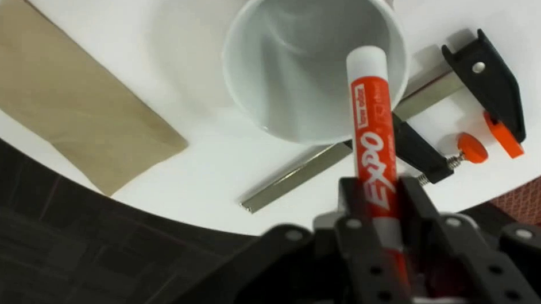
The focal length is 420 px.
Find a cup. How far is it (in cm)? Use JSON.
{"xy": [316, 12], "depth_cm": 26.5}
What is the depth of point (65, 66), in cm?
31.2
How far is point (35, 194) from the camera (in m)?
1.599
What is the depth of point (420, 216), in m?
0.138
